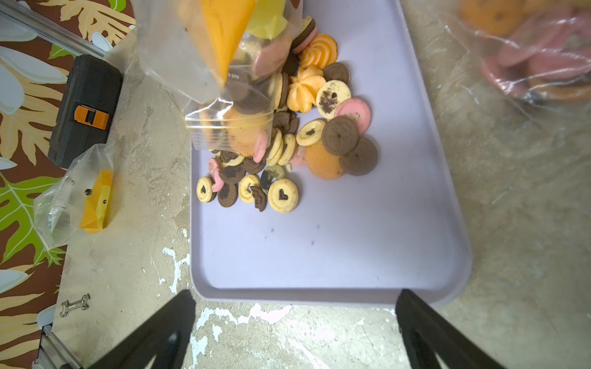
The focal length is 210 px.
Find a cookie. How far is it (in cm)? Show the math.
Location: (319, 125)
Edges: (299, 144), (324, 121)
Apparent span = sqrt((324 - 299)^2 + (144 - 121)^2) = 34 px
True span ≈ 3.0 cm
Depth = focal length * true span / apparent span = 210 * 3.0 / 34 = 18.5 cm
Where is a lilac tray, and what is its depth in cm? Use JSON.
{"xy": [319, 249], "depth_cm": 18.2}
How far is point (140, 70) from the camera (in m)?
0.455
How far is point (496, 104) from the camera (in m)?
0.137
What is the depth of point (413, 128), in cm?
15.7
